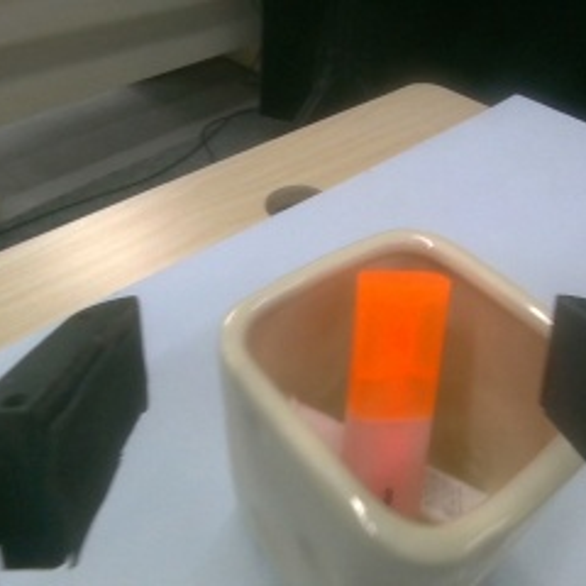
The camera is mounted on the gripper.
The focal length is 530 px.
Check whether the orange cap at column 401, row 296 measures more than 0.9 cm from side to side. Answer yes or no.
Yes
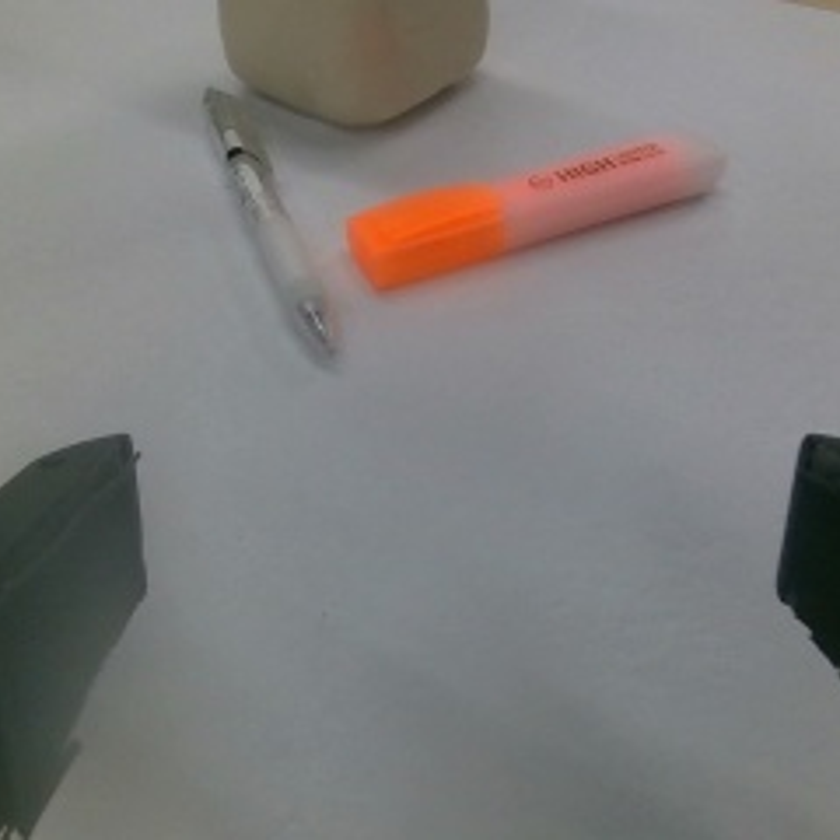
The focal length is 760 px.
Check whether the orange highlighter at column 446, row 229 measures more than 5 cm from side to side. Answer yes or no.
No
